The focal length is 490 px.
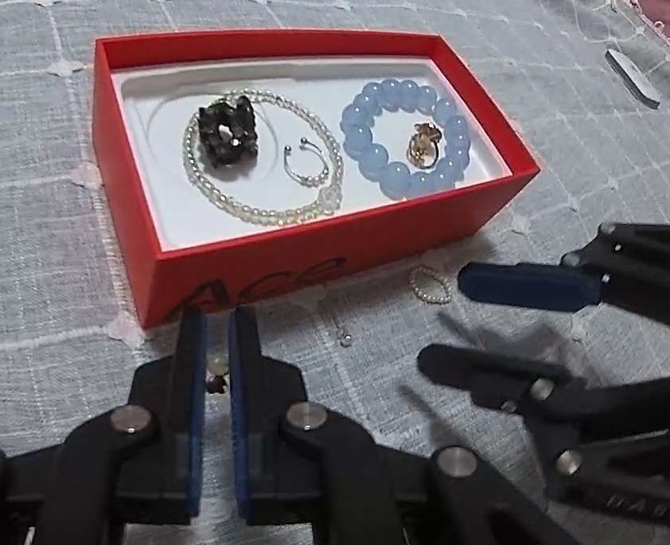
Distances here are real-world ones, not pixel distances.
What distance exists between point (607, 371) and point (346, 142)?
0.198 m

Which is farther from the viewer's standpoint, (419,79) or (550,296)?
(419,79)

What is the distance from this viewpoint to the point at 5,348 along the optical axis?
0.454 ft

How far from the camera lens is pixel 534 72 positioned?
40.1 centimetres

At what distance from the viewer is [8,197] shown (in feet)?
0.528

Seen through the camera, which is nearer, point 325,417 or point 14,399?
point 325,417

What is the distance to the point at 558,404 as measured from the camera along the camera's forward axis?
13.5 cm

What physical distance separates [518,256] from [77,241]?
221 millimetres

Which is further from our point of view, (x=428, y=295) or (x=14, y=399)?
(x=428, y=295)

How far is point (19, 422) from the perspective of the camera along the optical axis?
0.129 meters

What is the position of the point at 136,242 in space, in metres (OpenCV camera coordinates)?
(-0.060, -0.009, 0.140)

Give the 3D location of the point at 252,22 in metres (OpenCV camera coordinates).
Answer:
(-0.047, -0.156, 0.276)

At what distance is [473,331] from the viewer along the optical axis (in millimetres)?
224

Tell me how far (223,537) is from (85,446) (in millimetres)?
93

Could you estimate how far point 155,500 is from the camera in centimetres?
6.7

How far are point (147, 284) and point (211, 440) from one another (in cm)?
5.9

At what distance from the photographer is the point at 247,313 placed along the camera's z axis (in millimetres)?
116
